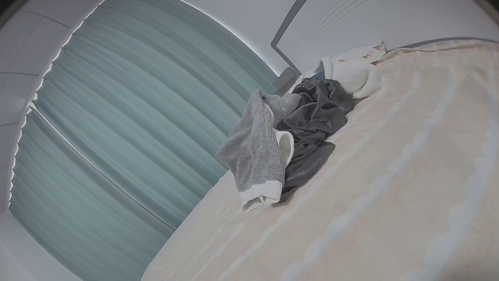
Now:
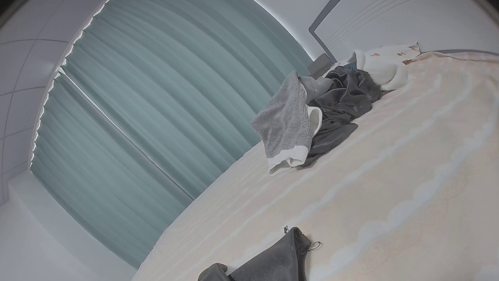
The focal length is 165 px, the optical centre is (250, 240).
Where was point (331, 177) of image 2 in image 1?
[313, 223]
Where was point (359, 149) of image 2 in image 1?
[343, 180]
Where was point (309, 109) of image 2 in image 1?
[278, 134]
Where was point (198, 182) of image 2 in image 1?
[177, 212]
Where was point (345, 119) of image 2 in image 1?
[319, 138]
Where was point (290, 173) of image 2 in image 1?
[265, 211]
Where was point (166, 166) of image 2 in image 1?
[143, 198]
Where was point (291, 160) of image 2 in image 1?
[264, 198]
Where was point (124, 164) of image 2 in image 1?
[100, 200]
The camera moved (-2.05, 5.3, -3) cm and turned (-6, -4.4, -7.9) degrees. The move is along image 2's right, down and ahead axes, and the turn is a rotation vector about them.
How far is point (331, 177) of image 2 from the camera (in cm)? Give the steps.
Same point in image 1: (313, 223)
Lens distortion: too large to triangulate
Depth ≈ 18.4 cm
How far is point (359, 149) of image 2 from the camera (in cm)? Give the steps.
Same point in image 1: (343, 180)
Lens distortion: too large to triangulate
Depth ≈ 17.8 cm
